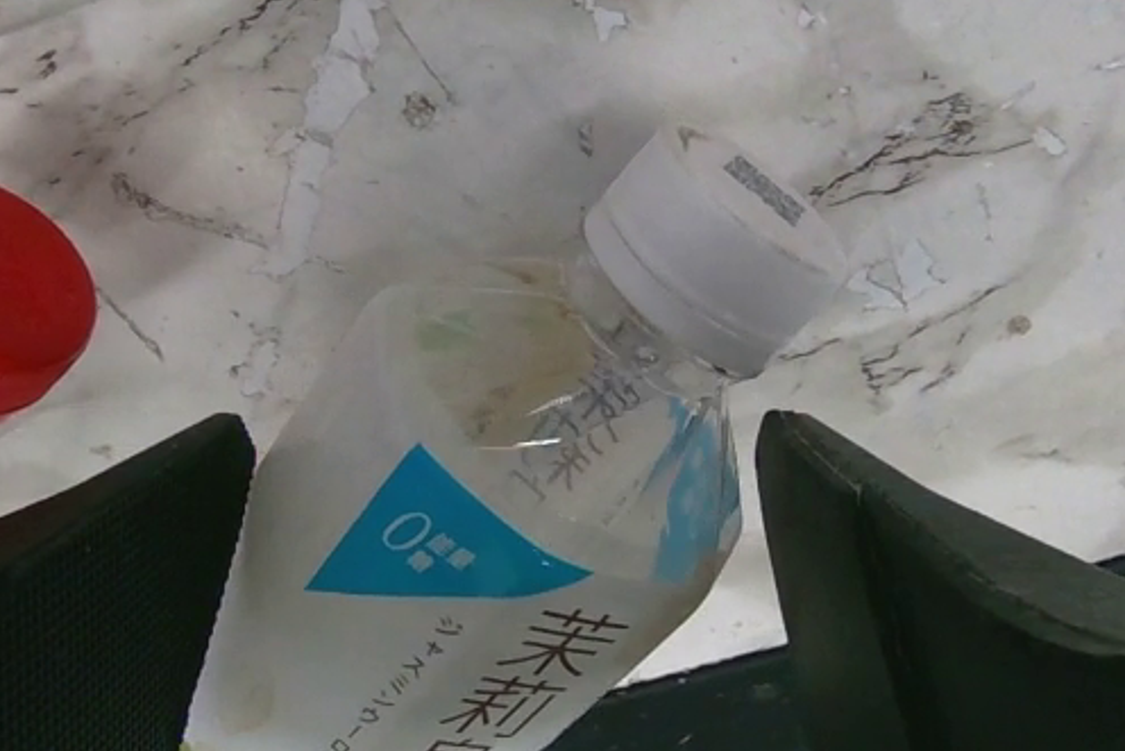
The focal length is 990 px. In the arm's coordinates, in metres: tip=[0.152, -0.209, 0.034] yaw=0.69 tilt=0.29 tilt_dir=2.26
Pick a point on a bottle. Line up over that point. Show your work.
Bottle: at (488, 536)
Where the gripper would land: (500, 432)
Offset right in the image ≈ 0.000 m
Offset up in the image ≈ 0.012 m, after correcting for the viewing angle (in raw pixels, the point is below the landing spot)
Image right, in the arm's axes = (cos(yaw), sin(yaw)) = (cos(0.69), sin(0.69)) = (0.771, 0.637)
Image up, in the arm's axes = (-sin(yaw), cos(yaw)) = (-0.637, 0.771)
Move = offset right · image right + offset up · image up = 0.000 · (0.771, 0.637) + 0.012 · (-0.637, 0.771) = (-0.008, 0.009) m
Target = tip + move = (0.152, -0.209) + (-0.008, 0.009) = (0.144, -0.200) m
Distance to move = √((-0.008)² + 0.009²) = 0.012 m
Lined up already (within 0.02 m)? 0.012 < 0.02, so yes
